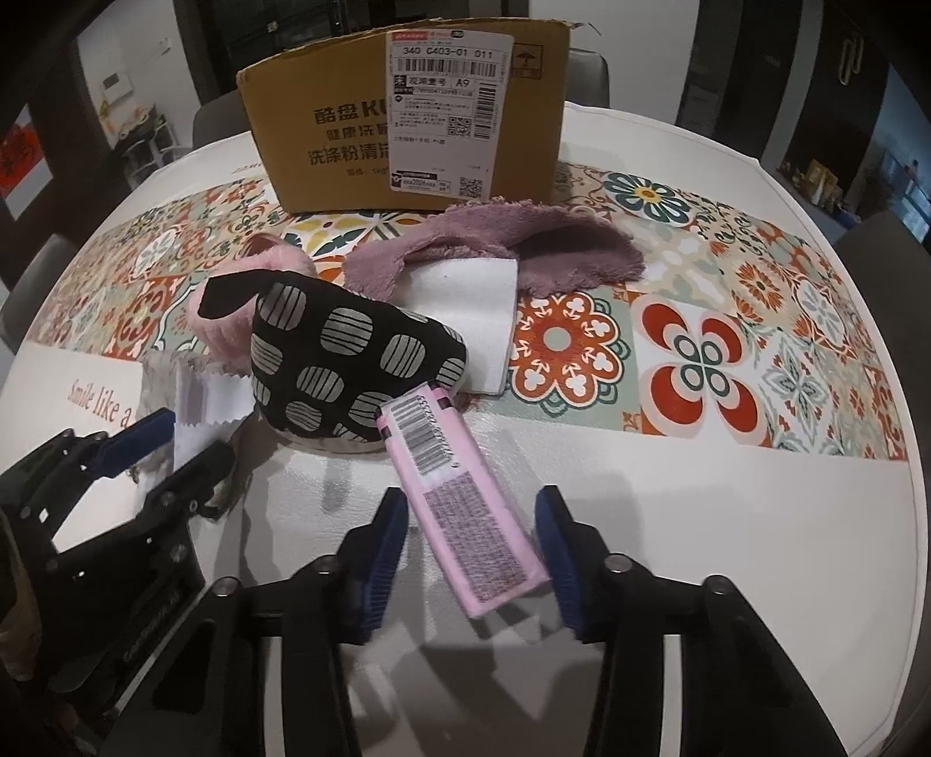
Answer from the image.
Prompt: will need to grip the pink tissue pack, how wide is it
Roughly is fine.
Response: 1 in.

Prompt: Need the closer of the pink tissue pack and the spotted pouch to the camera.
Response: The pink tissue pack.

